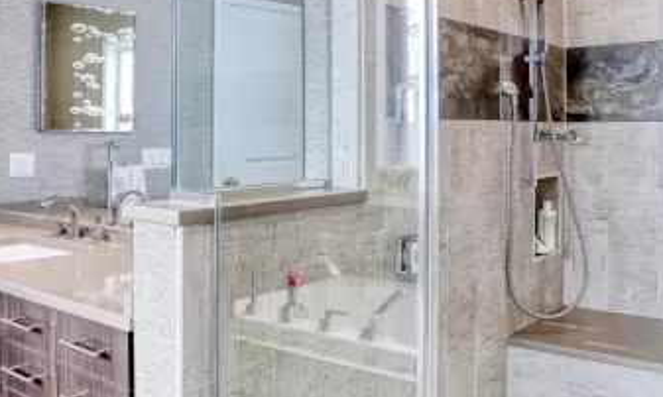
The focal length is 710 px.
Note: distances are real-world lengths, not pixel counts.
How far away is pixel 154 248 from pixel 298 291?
0.39 metres

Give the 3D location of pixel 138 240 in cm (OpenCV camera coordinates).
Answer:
(-45, 9, 166)

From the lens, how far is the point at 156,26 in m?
2.70

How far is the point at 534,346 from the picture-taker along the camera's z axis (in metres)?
2.66

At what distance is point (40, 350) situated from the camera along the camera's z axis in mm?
1896

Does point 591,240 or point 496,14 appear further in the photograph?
point 591,240

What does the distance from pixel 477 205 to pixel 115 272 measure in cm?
123

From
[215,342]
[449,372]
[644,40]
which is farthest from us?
[644,40]

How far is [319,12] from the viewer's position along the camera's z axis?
201 centimetres

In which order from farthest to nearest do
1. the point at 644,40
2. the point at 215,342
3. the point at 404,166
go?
1. the point at 644,40
2. the point at 404,166
3. the point at 215,342

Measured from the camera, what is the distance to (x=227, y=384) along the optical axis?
5.60 ft

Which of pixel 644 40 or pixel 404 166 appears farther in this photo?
pixel 644 40

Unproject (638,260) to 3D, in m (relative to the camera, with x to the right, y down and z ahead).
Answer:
(1.25, 0.24, 2.95)

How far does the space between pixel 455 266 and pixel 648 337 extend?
0.85 metres

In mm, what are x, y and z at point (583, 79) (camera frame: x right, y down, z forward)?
(1079, -516, 3029)

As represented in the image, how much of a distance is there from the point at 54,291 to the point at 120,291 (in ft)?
0.55

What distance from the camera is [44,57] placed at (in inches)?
119

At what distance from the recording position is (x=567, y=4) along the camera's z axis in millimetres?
3038

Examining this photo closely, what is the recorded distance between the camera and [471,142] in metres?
2.45

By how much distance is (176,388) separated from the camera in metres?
1.59

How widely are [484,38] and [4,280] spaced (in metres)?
1.72

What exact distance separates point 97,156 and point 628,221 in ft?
7.21
